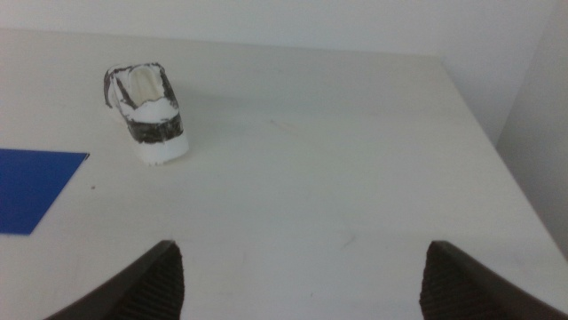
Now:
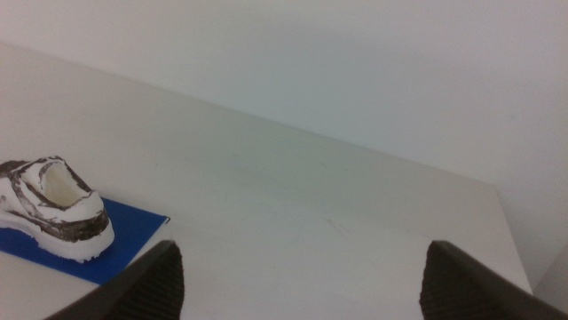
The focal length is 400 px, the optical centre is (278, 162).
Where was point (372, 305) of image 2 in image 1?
[320, 190]
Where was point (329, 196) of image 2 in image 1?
[261, 103]
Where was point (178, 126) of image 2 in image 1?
[81, 69]
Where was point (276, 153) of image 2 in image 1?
[197, 74]
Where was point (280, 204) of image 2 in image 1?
[209, 119]
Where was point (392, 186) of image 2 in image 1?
[325, 80]
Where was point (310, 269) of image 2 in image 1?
[250, 172]
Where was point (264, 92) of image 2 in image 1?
[169, 14]
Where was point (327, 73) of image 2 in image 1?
out of view
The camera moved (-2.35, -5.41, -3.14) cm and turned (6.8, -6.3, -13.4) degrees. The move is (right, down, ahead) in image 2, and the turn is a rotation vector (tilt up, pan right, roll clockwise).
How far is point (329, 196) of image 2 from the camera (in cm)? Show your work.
In image 1: (261, 103)
Lens distortion: small
Corrected for the turn = (261, 103) rotated by (-6.8, 6.3, 13.4) degrees = (313, 153)
Disparity in y = 153 - 196 = -43 px
Pixels from centre = 153 - 162 = -9 px
Depth = (focal length * move down - pixels from centre * move ahead) / disparity = (400 * (-5.41) - (-9) * (-3.14)) / (-43) = (-2164 - 28.26) / (-43) = -2192.26 / (-43) = 51.0 cm
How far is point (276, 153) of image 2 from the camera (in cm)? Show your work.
In image 1: (197, 74)
Lens distortion: small
Corrected for the turn = (197, 74) rotated by (-6.8, 6.3, 13.4) degrees = (259, 113)
Disparity in y = 113 - 153 = -40 px
Pixels from centre = 113 - 162 = -49 px
Depth = (focal length * move down - pixels from centre * move ahead) / disparity = (400 * (-5.41) - (-49) * (-3.14)) / (-40) = (-2164 - 153.86) / (-40) = -2317.86 / (-40) = 57.9 cm
